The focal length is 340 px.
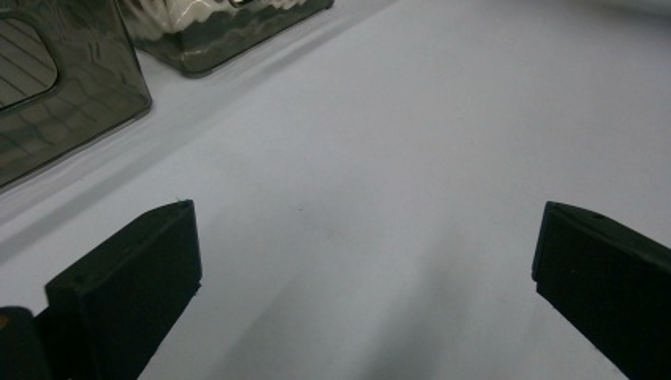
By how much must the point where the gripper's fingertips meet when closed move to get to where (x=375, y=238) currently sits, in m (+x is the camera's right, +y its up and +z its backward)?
(0.008, -0.013, -0.034)

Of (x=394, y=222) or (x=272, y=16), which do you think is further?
(x=272, y=16)

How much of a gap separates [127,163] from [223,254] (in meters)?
0.07

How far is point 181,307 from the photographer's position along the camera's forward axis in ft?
0.25

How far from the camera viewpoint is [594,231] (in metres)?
0.07

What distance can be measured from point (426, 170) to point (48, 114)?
0.17 meters

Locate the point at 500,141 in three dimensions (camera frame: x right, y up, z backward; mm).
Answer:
(95, 28, -196)

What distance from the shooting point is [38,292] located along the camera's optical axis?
0.391 ft

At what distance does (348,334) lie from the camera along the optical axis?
0.12 m

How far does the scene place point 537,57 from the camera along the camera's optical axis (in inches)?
10.37

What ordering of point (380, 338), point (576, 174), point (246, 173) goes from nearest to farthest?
point (380, 338), point (246, 173), point (576, 174)

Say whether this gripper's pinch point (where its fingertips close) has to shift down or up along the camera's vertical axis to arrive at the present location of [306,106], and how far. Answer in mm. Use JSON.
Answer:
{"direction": "up", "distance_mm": 55}

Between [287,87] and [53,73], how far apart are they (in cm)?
11.0

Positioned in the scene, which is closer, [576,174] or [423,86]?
[576,174]

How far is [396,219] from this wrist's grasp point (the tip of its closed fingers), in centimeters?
4.5

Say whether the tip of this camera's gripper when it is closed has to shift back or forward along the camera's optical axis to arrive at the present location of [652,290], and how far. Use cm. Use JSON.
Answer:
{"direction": "back", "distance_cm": 5.4}

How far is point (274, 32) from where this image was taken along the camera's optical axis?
0.24 m

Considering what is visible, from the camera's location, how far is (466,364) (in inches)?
4.69

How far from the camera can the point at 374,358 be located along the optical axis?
0.385 ft

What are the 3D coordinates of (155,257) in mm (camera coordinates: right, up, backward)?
(-35, -13, -67)

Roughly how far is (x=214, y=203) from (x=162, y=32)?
0.355 feet

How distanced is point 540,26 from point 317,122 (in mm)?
246

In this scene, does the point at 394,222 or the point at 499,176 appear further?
the point at 499,176

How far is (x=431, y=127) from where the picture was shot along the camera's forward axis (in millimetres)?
197

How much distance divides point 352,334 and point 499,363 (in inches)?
2.09

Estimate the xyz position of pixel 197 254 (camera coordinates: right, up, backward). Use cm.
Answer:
(-3.4, -1.6, -8.3)

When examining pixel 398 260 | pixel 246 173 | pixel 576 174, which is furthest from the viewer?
pixel 576 174
